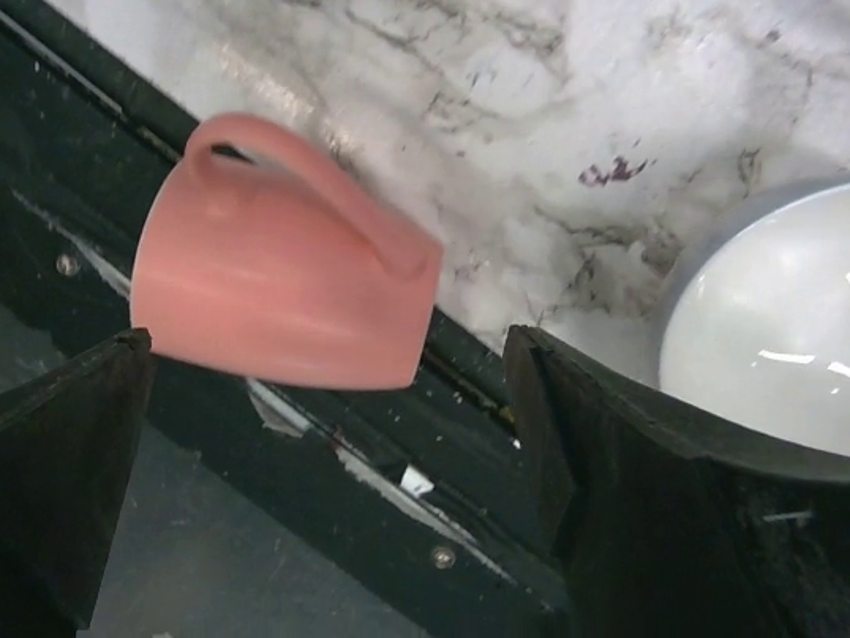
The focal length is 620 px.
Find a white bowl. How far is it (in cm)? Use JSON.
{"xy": [755, 346], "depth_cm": 25.5}
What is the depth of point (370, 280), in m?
0.214
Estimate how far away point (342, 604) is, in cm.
33.8
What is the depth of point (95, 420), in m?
0.118
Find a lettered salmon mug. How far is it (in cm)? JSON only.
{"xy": [275, 273], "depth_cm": 21.0}
